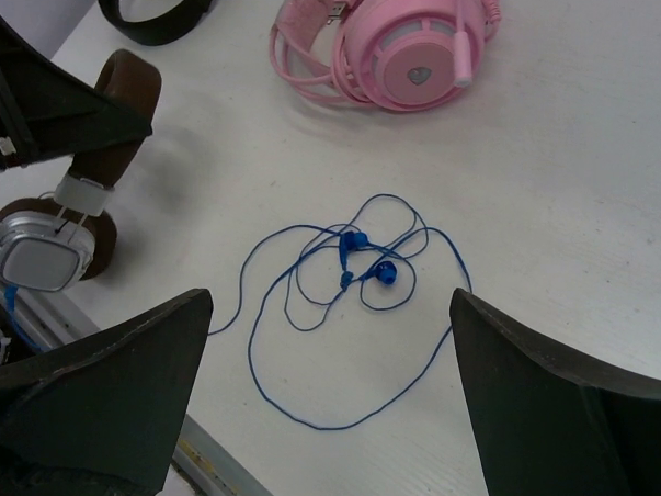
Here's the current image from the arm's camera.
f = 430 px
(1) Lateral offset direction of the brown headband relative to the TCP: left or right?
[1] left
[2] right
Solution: [1] left
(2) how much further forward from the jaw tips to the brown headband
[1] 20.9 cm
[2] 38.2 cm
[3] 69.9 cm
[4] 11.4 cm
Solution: [1] 20.9 cm
